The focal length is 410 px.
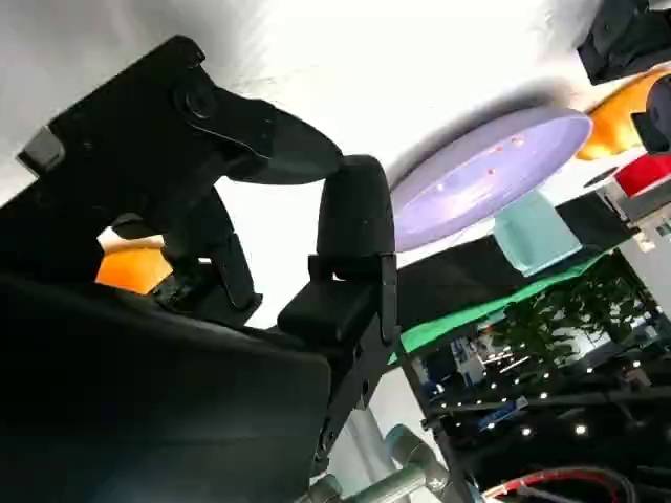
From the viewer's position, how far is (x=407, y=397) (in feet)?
5.588

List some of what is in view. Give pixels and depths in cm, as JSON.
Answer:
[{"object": "plate", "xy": [492, 173], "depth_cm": 37.8}]

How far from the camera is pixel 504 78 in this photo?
235 mm

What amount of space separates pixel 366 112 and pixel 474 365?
17.827 feet

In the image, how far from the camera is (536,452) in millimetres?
4598

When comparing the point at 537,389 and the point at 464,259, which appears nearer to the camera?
the point at 464,259

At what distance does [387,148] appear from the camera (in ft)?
0.836

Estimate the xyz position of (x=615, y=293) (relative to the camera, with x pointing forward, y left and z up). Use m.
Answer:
(3.534, -2.429, -0.336)

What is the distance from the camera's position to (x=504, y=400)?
4915 mm

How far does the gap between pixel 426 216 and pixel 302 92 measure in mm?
251

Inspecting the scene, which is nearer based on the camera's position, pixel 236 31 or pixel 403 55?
pixel 236 31

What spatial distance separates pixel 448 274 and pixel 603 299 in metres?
3.344

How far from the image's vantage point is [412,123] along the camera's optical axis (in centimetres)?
23.9

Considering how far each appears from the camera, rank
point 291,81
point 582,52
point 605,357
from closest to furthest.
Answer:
1. point 291,81
2. point 582,52
3. point 605,357

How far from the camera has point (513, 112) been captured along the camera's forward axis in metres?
0.282

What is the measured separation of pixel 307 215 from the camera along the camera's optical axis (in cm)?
29.9

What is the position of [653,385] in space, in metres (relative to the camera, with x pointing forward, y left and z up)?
(4.064, -3.173, -1.301)

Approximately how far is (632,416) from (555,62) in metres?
5.142
